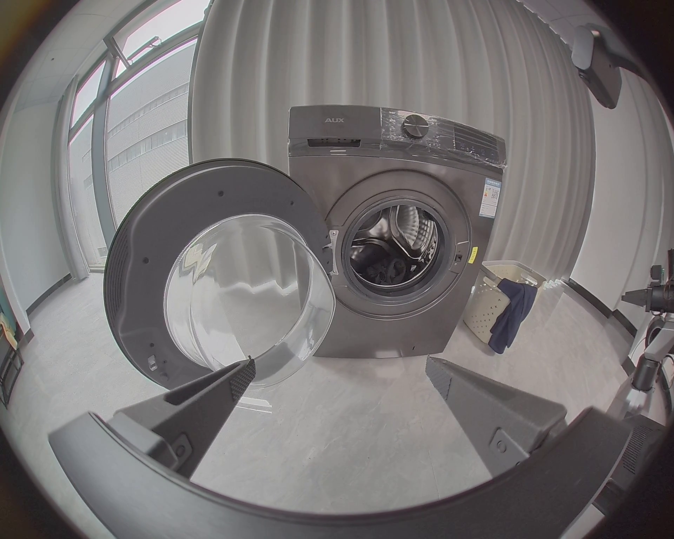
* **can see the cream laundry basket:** Yes.
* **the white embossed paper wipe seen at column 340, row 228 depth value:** Not visible.
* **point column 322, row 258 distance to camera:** 16.8 inches.
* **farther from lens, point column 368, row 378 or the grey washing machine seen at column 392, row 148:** Point column 368, row 378.
